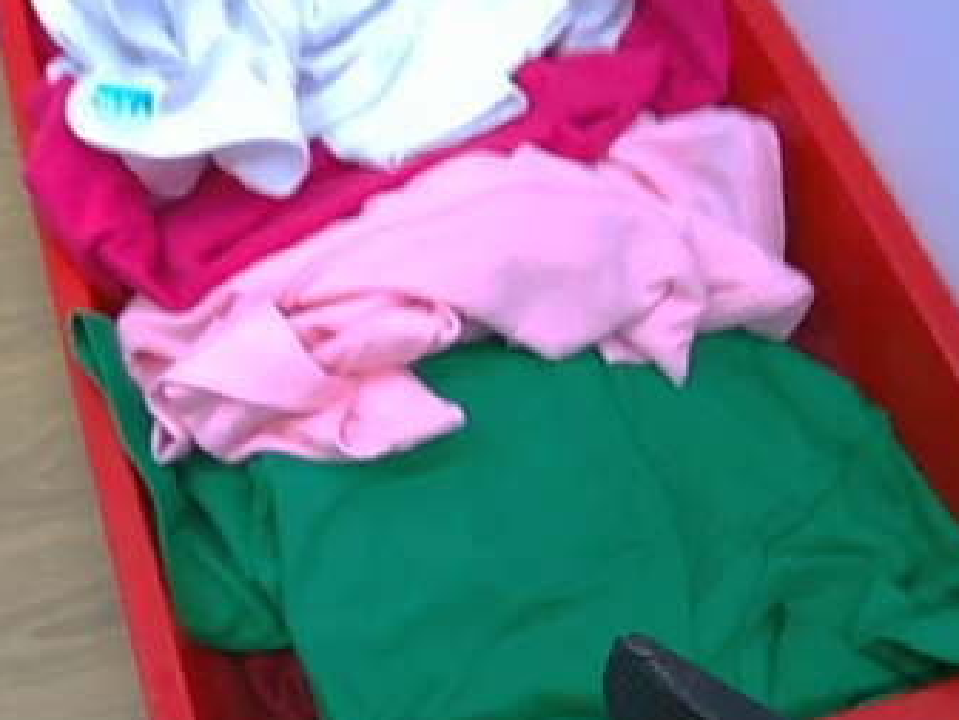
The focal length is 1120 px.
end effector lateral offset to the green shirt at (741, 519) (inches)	right 5.8
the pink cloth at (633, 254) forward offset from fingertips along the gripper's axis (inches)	8.9
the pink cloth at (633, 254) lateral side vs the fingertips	right
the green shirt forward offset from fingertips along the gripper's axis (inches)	6.2
